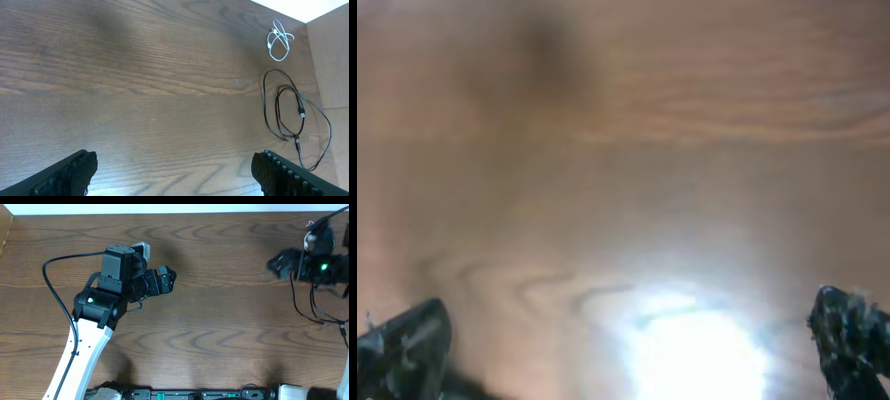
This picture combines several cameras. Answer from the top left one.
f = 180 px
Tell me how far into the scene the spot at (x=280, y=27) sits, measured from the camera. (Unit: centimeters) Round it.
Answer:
71 cm.
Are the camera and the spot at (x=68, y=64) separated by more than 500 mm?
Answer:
No.
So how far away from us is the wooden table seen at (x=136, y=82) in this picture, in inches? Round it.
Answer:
15 in.
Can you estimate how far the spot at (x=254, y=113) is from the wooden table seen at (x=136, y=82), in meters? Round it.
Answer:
0.37 m.
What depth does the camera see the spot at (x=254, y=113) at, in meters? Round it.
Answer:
0.54 m.
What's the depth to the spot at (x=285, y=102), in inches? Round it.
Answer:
25 in.
